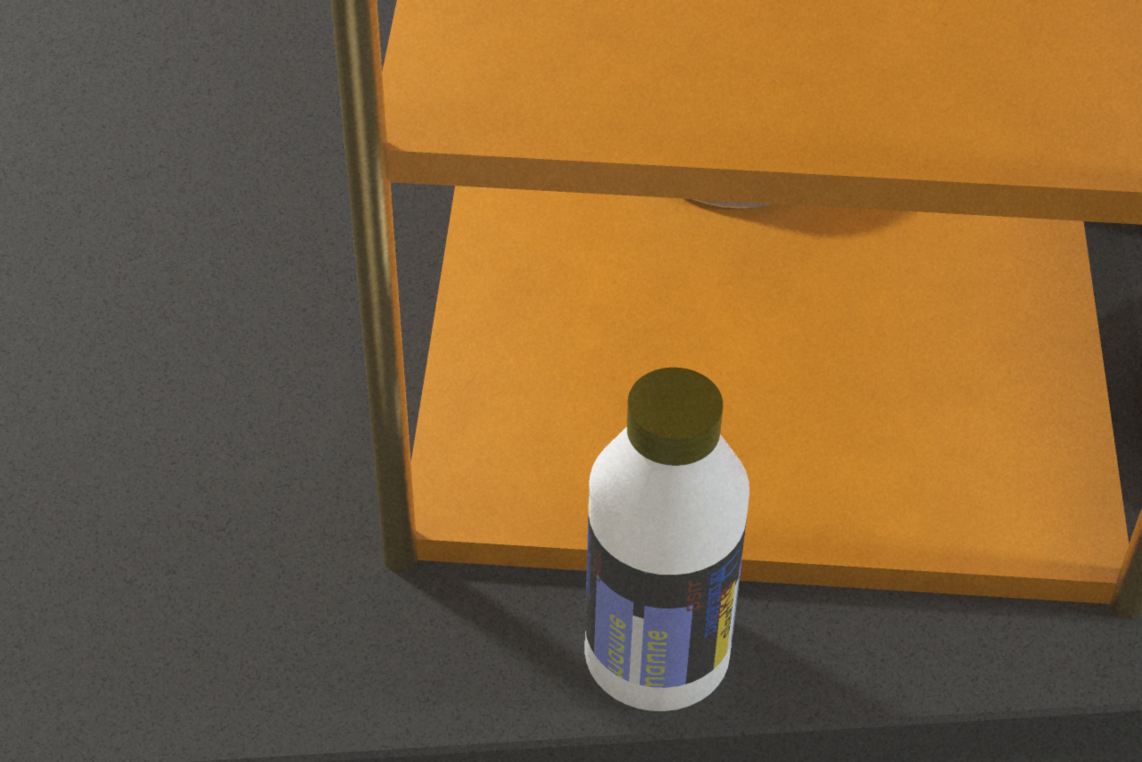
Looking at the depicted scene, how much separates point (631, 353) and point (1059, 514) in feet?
0.587

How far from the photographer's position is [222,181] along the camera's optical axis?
0.909 meters

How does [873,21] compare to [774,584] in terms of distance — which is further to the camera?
[774,584]

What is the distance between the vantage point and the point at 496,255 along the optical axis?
86.1 cm

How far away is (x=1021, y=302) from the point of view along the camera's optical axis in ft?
2.775

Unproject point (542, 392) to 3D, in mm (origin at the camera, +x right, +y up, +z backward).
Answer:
(-11, -4, -810)

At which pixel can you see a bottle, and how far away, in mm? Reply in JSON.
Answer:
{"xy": [665, 546], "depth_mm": 656}

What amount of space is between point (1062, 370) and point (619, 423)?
0.180 metres

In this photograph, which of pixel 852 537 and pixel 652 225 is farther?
pixel 652 225

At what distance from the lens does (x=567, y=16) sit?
2.172ft

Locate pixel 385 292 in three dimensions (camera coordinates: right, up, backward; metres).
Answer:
(-0.059, 0.028, -0.656)

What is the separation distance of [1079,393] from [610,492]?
244 millimetres

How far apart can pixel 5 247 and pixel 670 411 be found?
14.54 inches

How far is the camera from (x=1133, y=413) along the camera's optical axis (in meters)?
0.823

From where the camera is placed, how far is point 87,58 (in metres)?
0.965

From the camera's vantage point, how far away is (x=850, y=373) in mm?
818

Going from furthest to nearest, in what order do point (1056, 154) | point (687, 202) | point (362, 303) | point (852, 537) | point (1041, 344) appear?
1. point (687, 202)
2. point (1041, 344)
3. point (852, 537)
4. point (362, 303)
5. point (1056, 154)

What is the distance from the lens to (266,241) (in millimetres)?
883
